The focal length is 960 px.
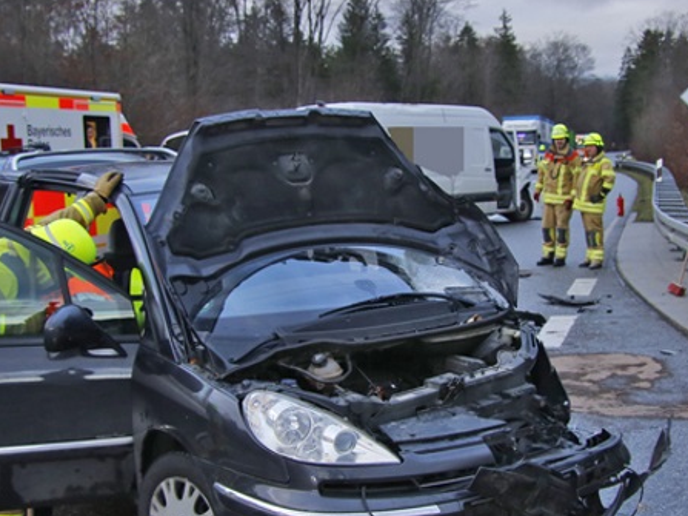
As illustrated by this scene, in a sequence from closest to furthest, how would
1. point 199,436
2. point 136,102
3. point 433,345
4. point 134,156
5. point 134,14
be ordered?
point 199,436
point 433,345
point 134,156
point 136,102
point 134,14

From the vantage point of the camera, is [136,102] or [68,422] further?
[136,102]

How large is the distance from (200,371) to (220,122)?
1.32 m

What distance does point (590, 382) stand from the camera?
7378 mm

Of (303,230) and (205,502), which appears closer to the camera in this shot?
(205,502)

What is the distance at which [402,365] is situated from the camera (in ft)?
13.6

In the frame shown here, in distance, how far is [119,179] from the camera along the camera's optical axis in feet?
15.2

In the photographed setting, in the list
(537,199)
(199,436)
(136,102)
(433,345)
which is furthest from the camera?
(136,102)

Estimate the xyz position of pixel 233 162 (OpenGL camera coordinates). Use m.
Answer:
(-0.51, 0.44, -4.39)

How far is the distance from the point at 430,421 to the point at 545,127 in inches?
2028

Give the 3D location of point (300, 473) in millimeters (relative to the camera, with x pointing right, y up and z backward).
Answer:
(-146, -724, -3234)

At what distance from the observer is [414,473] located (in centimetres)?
325

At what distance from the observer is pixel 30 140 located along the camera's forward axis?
1287 cm

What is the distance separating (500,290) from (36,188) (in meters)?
2.69

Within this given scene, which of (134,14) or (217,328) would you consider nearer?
(217,328)

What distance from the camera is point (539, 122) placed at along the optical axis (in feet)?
162

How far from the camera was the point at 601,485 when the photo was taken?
141 inches

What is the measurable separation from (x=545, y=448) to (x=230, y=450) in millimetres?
1171

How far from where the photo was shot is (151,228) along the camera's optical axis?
4.14m

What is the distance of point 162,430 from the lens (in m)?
3.68

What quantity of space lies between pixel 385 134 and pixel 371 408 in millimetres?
1825

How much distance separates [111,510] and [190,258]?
5.07 ft

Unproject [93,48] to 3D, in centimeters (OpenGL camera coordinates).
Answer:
(-698, 583, -2630)
